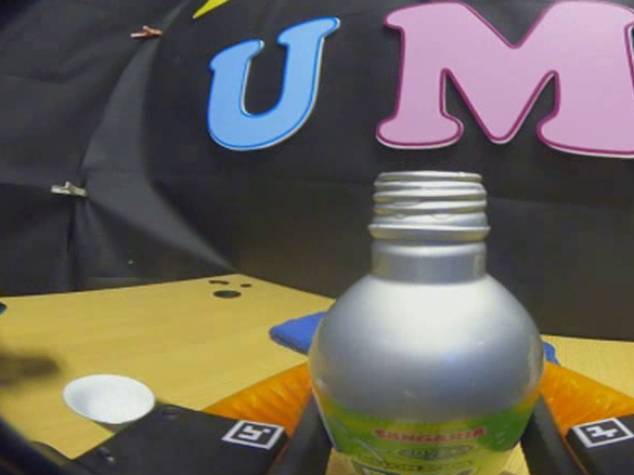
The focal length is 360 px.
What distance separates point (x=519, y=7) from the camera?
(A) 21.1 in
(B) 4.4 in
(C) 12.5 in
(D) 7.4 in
C
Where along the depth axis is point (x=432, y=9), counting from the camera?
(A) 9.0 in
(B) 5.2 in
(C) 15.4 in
C
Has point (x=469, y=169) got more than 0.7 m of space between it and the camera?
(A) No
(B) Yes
A
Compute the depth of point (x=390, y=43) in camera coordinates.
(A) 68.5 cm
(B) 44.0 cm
B
